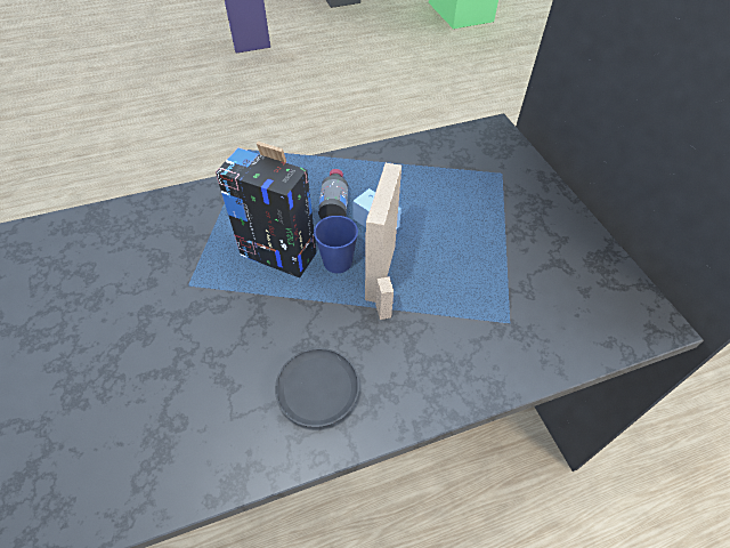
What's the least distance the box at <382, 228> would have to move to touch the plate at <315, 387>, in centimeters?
~12.4cm.
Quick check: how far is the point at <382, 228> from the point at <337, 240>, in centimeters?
~22.8cm.
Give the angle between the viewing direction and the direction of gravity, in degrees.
~37°.
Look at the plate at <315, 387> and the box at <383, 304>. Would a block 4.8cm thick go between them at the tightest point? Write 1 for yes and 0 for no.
1
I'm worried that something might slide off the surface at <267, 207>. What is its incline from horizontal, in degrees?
~90°.
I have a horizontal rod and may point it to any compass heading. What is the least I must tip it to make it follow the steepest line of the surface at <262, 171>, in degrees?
~0°.
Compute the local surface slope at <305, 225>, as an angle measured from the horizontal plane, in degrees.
~90°.
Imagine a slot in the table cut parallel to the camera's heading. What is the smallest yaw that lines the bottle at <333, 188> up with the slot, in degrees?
~1°.
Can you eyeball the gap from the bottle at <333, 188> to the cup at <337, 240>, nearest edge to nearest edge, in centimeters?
~6.8cm.
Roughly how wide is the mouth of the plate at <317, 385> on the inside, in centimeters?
~13.2cm.
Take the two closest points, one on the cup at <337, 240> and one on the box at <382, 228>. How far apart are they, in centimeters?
~3.4cm.
